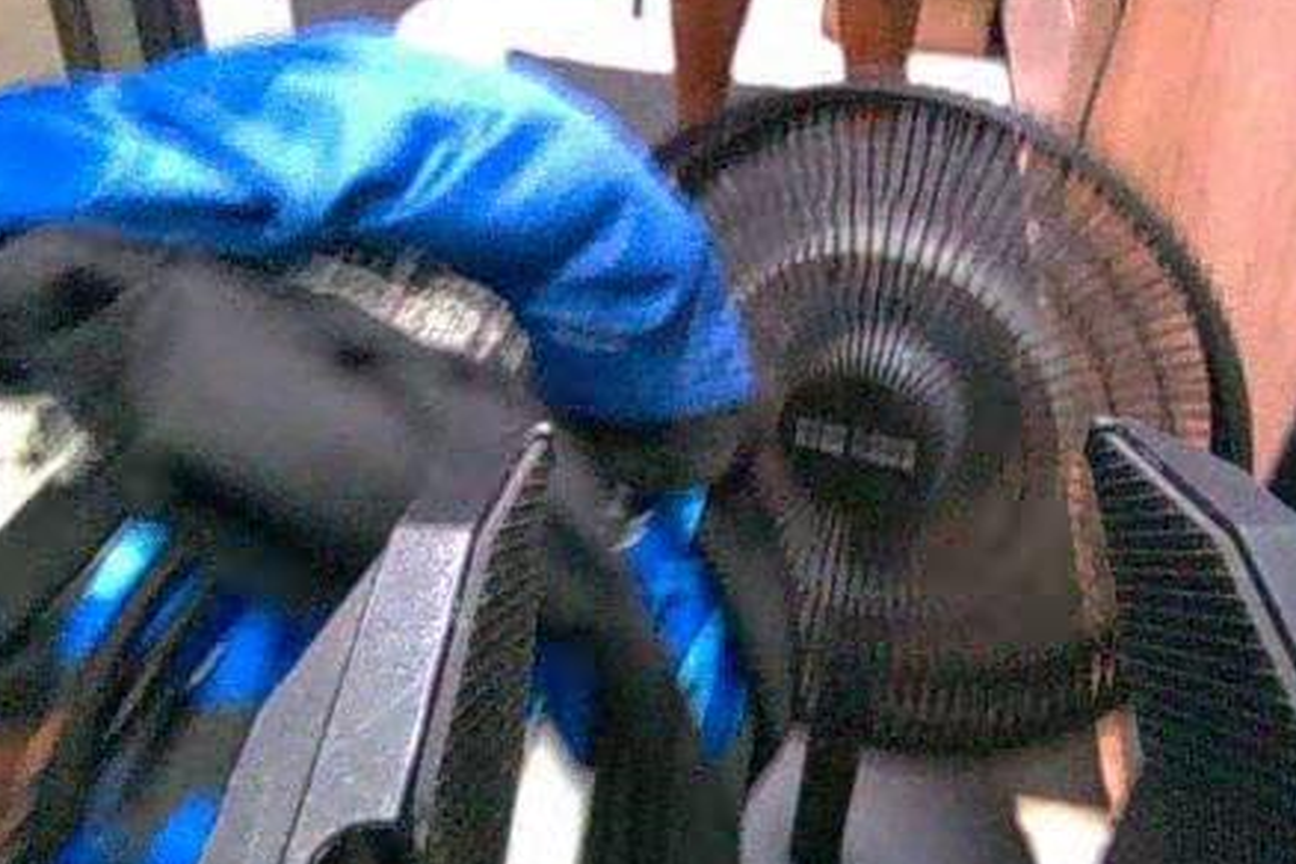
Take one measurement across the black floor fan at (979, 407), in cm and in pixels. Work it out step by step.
Actual size ≈ 29.8 cm
Opposite edges: (920, 93), (1042, 738)
Size in pixels = √((1042 − 920)² + (738 − 93)²) = 656 px
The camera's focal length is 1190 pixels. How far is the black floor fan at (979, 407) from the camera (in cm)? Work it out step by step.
Distance = focal length × actual size / size in pixels = 1190 × 29.8 / 656 = 54.1 cm
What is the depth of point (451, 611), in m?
0.08
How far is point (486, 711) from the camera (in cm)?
8.3
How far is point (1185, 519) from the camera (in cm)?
9.1
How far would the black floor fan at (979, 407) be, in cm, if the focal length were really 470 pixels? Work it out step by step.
Distance = focal length × actual size / size in pixels = 470 × 29.8 / 656 = 21.4 cm
